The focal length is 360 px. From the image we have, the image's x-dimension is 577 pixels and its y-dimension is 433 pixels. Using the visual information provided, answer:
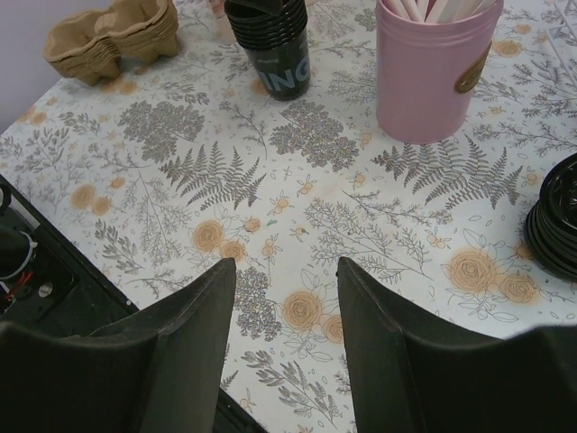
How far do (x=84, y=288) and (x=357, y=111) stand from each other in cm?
41.1

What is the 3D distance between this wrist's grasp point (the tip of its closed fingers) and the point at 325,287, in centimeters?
22.9

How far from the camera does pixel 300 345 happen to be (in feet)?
1.15

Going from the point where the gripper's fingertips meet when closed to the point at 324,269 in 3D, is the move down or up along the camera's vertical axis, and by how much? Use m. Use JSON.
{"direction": "down", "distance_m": 0.033}

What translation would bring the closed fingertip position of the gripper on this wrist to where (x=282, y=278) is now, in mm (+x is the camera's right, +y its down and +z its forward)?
(-5, 43, 234)

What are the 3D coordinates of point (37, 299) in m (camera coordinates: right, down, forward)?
(-0.315, 0.098, 0.439)

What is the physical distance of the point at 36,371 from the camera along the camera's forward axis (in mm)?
39

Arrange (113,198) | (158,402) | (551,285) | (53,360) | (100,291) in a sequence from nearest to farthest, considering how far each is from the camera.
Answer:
(53,360) < (158,402) < (551,285) < (100,291) < (113,198)

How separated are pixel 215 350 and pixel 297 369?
9.99 inches

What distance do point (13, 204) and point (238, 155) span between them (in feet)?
1.19

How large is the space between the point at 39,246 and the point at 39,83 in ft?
1.18

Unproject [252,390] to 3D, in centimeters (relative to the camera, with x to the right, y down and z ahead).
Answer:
(-3.5, 16.5, 34.3)

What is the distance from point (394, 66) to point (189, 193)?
0.931 ft

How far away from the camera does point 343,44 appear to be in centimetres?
51.0

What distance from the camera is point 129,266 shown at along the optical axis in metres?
0.43

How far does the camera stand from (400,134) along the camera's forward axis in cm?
41.2

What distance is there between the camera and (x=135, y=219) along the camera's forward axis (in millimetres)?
462

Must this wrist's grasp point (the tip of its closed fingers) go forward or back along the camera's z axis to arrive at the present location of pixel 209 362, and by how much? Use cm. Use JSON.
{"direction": "back", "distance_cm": 4.4}

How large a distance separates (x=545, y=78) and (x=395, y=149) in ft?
0.65

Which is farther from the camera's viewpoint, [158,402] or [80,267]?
[80,267]

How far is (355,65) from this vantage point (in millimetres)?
488

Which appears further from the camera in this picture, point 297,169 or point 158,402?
point 297,169

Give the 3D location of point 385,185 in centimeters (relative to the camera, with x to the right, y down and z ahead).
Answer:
(11.0, -4.0, 40.2)

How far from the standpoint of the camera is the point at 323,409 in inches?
12.68

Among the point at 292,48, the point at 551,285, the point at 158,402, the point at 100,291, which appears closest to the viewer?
the point at 158,402

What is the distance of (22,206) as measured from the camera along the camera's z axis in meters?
0.52
